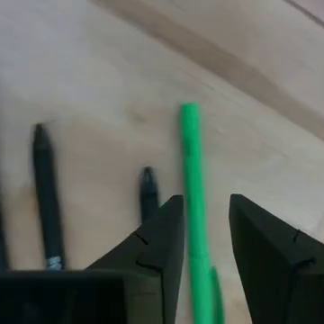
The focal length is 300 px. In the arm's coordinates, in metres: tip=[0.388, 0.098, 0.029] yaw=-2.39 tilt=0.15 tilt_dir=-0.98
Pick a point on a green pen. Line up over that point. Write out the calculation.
Green pen: at (192, 171)
Going straight down, the gripper lands at: (204, 183)
Gap right in the picture ≈ -0.006 m
Gap up in the picture ≈ 0.007 m
Picture right, in the arm's axes = (cos(yaw), sin(yaw)) = (cos(-2.39), sin(-2.39)) = (-0.731, -0.683)
Picture up, in the arm's axes = (-sin(yaw), cos(yaw)) = (0.683, -0.731)
Move = gap right · picture right + gap up · picture up = -0.006 · (-0.731, -0.683) + 0.007 · (0.683, -0.731) = (0.009, -0.001) m
Goal = tip + move = (0.388, 0.098) + (0.009, -0.001) = (0.397, 0.097) m
Distance to move = √(0.009² + (-0.001)²) = 0.009 m
Lined up before moving (within 0.02 m)? 0.009 < 0.02, so yes
